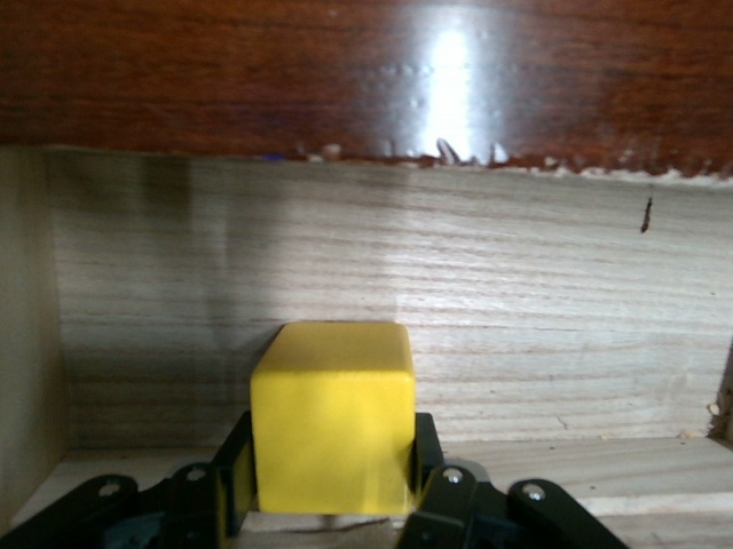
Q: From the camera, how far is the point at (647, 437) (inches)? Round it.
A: 8 inches.
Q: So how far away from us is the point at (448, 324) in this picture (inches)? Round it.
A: 7 inches.
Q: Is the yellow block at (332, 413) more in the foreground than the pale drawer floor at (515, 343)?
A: Yes.
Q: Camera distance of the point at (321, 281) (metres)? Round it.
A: 0.17 metres.
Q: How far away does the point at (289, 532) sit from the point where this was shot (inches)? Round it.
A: 6 inches.
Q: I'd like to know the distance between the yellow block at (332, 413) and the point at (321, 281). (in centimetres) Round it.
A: 6 centimetres.
